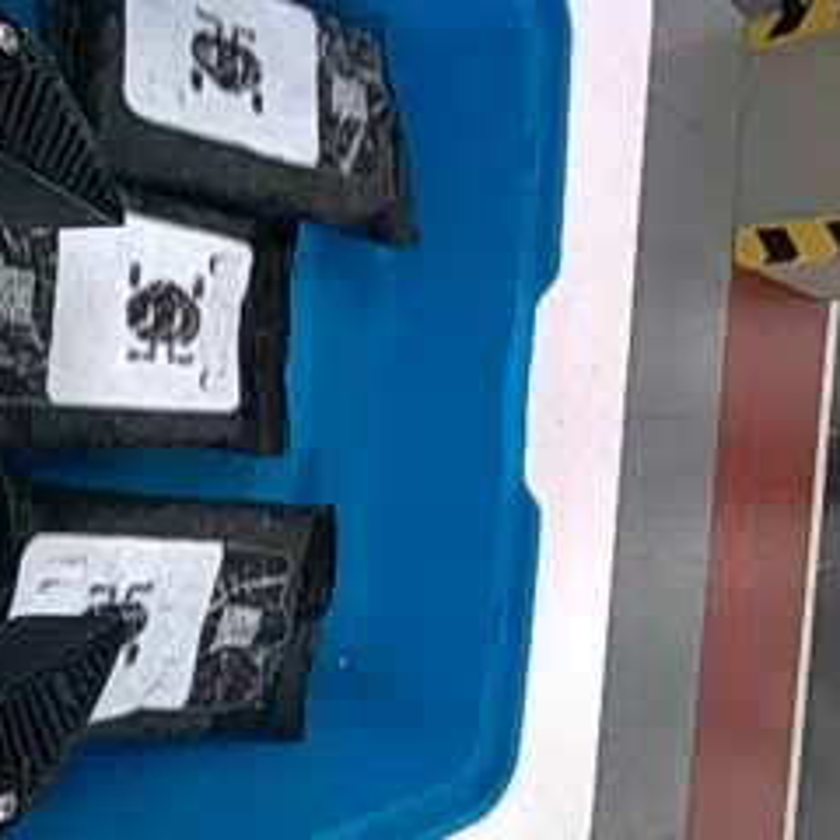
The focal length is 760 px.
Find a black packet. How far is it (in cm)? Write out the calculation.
Position in the image: (215, 568)
Opposite edges: (110, 735), (143, 499)
Size in the image = sqrt((143 - 110)^2 + (735 - 499)^2) = 238 px
True size: about 7.5 cm
Distance from the camera = focal length * true size / size in the image = 760 * 7.5 / 238 = 23.9 cm
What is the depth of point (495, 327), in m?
0.299
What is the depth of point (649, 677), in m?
2.045
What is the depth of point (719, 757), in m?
2.399
